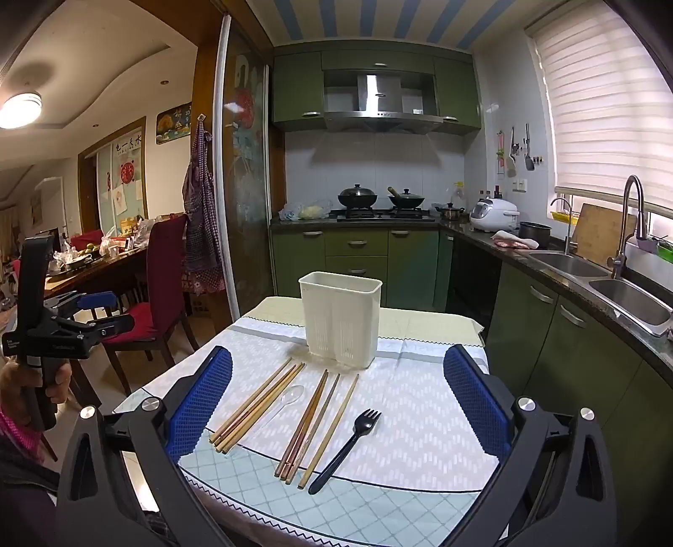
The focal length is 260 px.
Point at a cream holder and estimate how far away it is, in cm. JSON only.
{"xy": [340, 322], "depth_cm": 45.1}
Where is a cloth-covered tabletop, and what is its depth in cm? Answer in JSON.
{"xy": [420, 404], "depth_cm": 36.4}
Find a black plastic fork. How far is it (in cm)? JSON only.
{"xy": [345, 450], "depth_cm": 29.1}
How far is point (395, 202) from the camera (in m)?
2.050
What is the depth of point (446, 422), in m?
0.321
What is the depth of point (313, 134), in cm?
216.8
